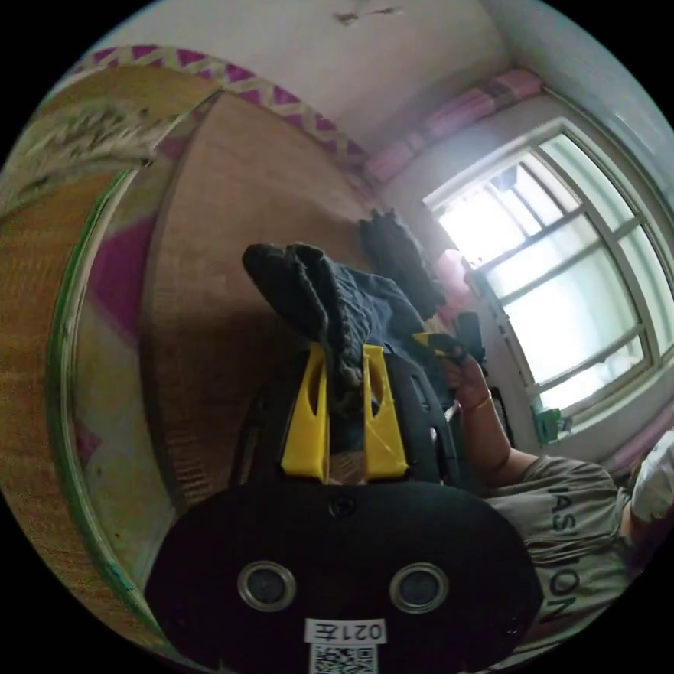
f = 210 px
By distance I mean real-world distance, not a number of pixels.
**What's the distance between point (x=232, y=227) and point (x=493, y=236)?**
72.0 in

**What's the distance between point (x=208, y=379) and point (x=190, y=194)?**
12.6 in

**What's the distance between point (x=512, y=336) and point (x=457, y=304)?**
23.8 in

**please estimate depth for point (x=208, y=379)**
8.1 in

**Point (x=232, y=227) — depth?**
12.7 in

